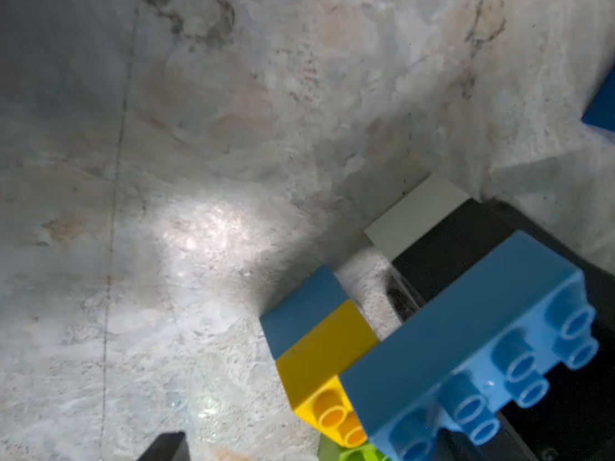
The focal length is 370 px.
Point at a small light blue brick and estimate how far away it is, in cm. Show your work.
Location: (320, 294)
Endpoints: (267, 339), (337, 280)
Apparent span = √((337 − 267)² + (339 − 280)²) = 92 px
Physical span ≈ 3.1 cm
Distance = focal length × physical span ÷ apparent span = 370 × 3.1 ÷ 92 = 12.5 cm
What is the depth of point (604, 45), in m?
0.134
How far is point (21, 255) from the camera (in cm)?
9.7
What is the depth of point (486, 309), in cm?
9.8
